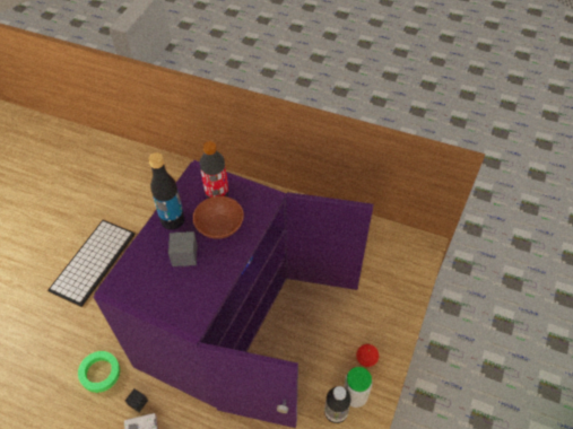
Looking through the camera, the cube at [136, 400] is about 5.2 ft away.
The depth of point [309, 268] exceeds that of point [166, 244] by 1.1 ft.
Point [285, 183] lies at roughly 6.8 ft from the camera.
